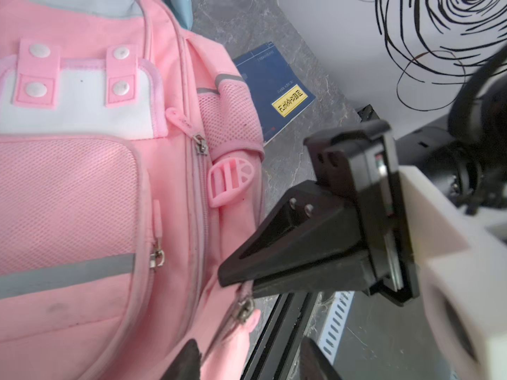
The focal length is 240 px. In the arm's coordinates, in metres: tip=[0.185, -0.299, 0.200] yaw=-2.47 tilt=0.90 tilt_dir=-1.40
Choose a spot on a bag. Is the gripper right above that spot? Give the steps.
Bag: pixel (86, 209)
Where the gripper would land: (223, 339)
Error right in the picture ≈ -0.067 m
Error up in the picture ≈ 0.064 m
Picture right, in the arm's axes = (cos(yaw), sin(yaw)) = (cos(-2.47), sin(-2.47)) = (-0.783, -0.622)
Picture up, in the arm's axes = (-sin(yaw), cos(yaw)) = (0.622, -0.783)
Move = error right × picture right + error up × picture up = -0.067 × (-0.783, -0.622) + 0.064 × (0.622, -0.783) = (0.092, -0.008) m
New position = tip + move = (0.185, -0.299) + (0.092, -0.008) = (0.277, -0.307) m
Distance to move = √(0.092² + (-0.008)²) = 0.092 m
Lined up (within 0.02 m)? 0.092 ≥ 0.02, so no
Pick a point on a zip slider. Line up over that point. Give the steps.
Zip slider: pixel (175, 116)
Where the gripper would land: (223, 339)
Error right in the picture ≈ -0.020 m
Error up in the picture ≈ 0.148 m
Picture right, in the arm's axes = (cos(yaw), sin(yaw)) = (cos(-2.47), sin(-2.47)) = (-0.783, -0.622)
Picture up, in the arm's axes = (-sin(yaw), cos(yaw)) = (0.622, -0.783)
Move = error right × picture right + error up × picture up = -0.020 × (-0.783, -0.622) + 0.148 × (0.622, -0.783) = (0.108, -0.103) m
New position = tip + move = (0.185, -0.299) + (0.108, -0.103) = (0.293, -0.402) m
Distance to move = √(0.108² + (-0.103)²) = 0.149 m
Lined up before moving (within 0.02 m)? 0.149 ≥ 0.02, so no
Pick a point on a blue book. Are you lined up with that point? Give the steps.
Blue book: pixel (280, 95)
Where the gripper would land: (223, 339)
Error right in the picture ≈ 0.168 m
Error up in the picture ≈ 0.322 m
Picture right, in the arm's axes = (cos(yaw), sin(yaw)) = (cos(-2.47), sin(-2.47)) = (-0.783, -0.622)
Picture up, in the arm's axes = (-sin(yaw), cos(yaw)) = (0.622, -0.783)
Move = error right × picture right + error up × picture up = 0.168 × (-0.783, -0.622) + 0.322 × (0.622, -0.783) = (0.069, -0.357) m
New position = tip + move = (0.185, -0.299) + (0.069, -0.357) = (0.254, -0.656) m
Distance to move = √(0.069² + (-0.357)²) = 0.364 m
Lined up (within 0.02 m)? 0.364 ≥ 0.02, so no
